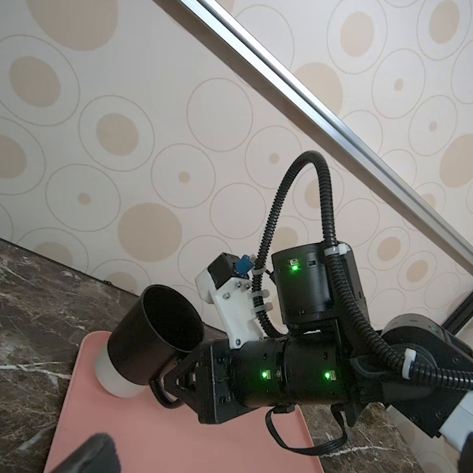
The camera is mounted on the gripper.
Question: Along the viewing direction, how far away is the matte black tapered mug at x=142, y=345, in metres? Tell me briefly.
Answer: The camera is separated from the matte black tapered mug at x=142, y=345 by 0.364 metres.

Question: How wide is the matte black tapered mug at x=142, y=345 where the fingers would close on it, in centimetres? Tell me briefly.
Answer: Measured across, the matte black tapered mug at x=142, y=345 comes to 6.7 centimetres.

